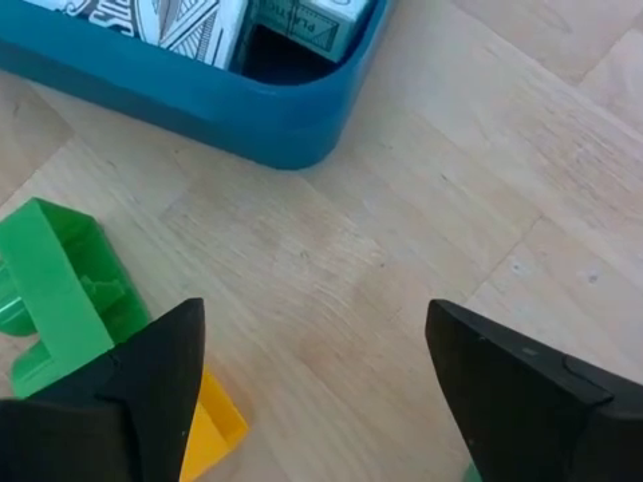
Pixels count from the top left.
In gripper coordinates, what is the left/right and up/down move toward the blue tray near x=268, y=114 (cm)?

Left 1.3 cm; up 4.8 cm

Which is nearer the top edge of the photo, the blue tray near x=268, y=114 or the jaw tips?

The blue tray near x=268, y=114

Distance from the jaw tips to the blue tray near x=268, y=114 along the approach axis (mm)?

16 mm

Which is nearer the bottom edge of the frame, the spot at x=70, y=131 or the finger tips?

The finger tips

